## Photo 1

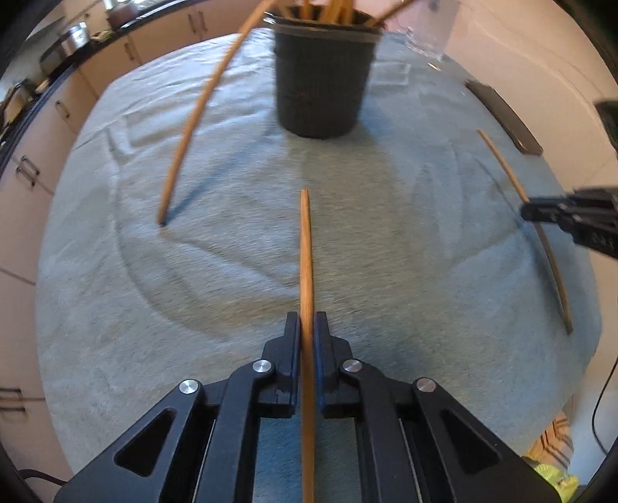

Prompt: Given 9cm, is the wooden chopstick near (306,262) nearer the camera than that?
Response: no

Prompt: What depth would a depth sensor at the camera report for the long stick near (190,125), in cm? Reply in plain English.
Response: The z-distance from the camera to the long stick near (190,125) is 13.4cm.

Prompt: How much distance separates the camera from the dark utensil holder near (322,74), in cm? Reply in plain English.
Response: The dark utensil holder near (322,74) has a depth from the camera of 11.7cm.

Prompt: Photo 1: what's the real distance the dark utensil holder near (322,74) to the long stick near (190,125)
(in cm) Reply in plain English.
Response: Taking depth into account, the dark utensil holder near (322,74) and the long stick near (190,125) are 9.6cm apart.

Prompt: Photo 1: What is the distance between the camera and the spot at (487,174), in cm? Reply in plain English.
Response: In camera coordinates, the spot at (487,174) has a depth of 17.2cm.

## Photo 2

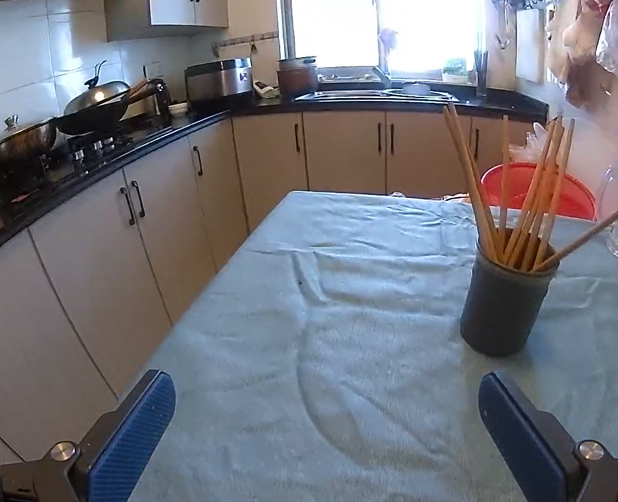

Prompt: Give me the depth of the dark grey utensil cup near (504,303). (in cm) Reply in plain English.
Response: The estimated depth of the dark grey utensil cup near (504,303) from the camera is 27.0cm.

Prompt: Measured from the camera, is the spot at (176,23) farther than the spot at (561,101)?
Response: yes

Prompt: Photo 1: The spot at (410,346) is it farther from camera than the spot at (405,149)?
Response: no

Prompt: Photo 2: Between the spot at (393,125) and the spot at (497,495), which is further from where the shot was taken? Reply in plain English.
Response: From the camera's viewpoint, the farther of the spot at (497,495) and the spot at (393,125) is the spot at (393,125).

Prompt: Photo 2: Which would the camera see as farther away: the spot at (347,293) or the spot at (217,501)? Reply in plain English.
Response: When the spot at (347,293) and the spot at (217,501) are compared by camera distance, the farther is the spot at (347,293).

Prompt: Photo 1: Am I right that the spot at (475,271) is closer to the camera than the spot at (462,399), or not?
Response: no

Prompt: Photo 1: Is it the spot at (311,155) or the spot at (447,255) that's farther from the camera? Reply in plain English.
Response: Checking the spot at (311,155) against the spot at (447,255), the farther from the camera turns out to be the spot at (311,155).

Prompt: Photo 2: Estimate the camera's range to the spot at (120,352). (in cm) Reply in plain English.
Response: From where the picture was taken, the spot at (120,352) is about 101.0cm away.

